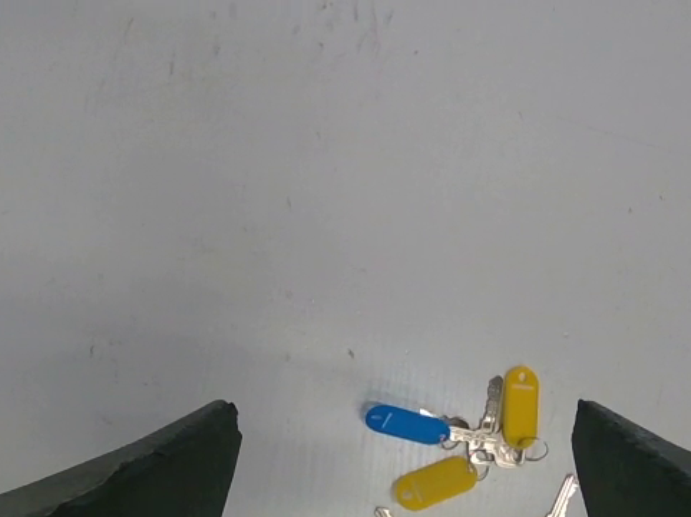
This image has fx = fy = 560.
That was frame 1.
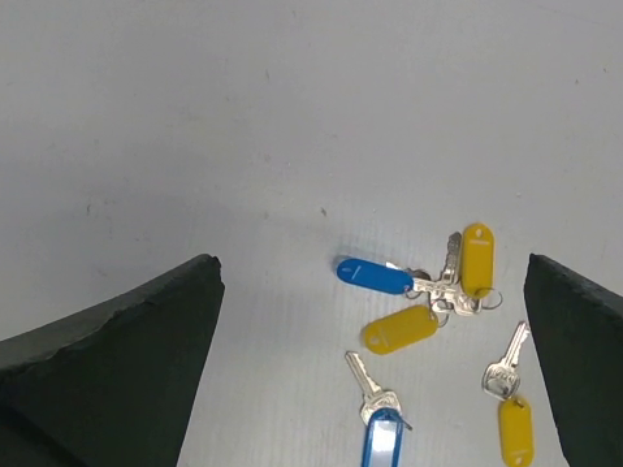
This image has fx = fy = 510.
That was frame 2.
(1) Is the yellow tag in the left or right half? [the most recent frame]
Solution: right
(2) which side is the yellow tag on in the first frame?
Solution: right
